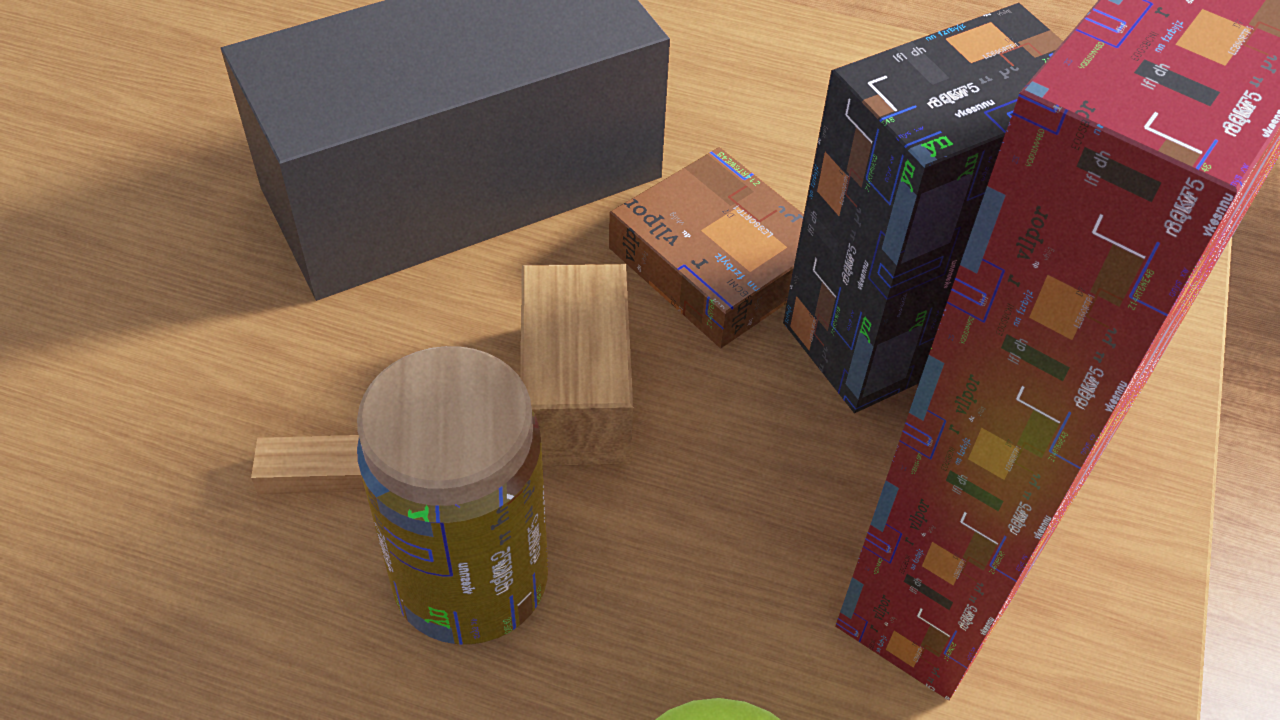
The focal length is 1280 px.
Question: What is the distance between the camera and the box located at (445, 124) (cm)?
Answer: 58.5 centimeters

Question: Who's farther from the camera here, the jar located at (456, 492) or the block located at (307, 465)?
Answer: The block

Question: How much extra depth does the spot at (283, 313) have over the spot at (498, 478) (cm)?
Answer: 19.0 centimeters

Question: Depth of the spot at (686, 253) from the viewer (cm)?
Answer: 61.9 centimeters

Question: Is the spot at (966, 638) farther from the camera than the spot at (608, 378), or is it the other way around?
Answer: The spot at (608, 378)

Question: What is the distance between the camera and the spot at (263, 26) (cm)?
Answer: 75.6 centimeters

